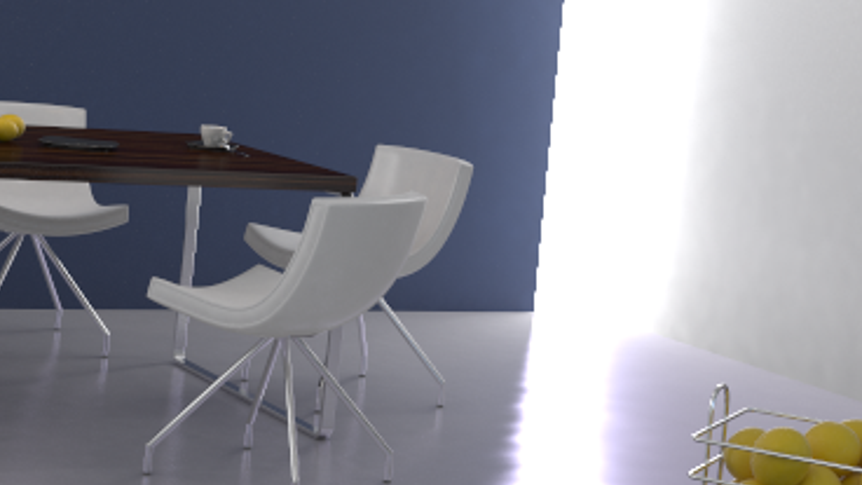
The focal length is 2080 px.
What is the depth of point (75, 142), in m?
6.220
